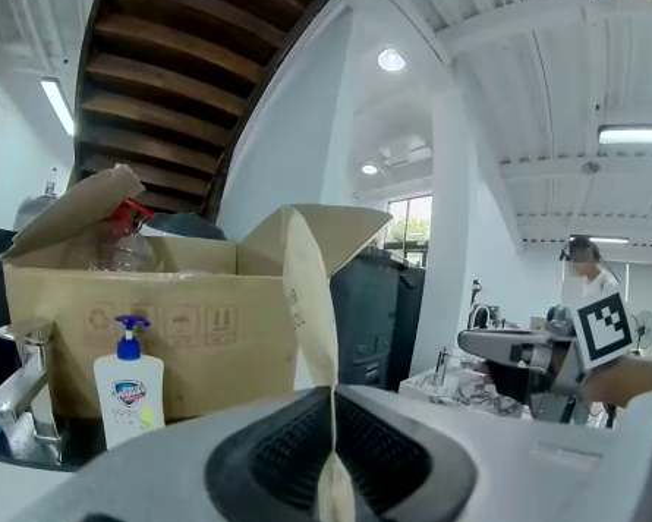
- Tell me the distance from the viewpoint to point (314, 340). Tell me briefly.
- Approximately 0.114 meters.
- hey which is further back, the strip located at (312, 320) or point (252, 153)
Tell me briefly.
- Probably point (252, 153).
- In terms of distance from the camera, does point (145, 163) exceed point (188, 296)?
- Yes
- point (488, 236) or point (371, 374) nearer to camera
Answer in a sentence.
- The nearer one is point (371, 374).
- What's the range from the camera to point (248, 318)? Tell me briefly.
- Roughly 0.347 meters from the viewpoint.
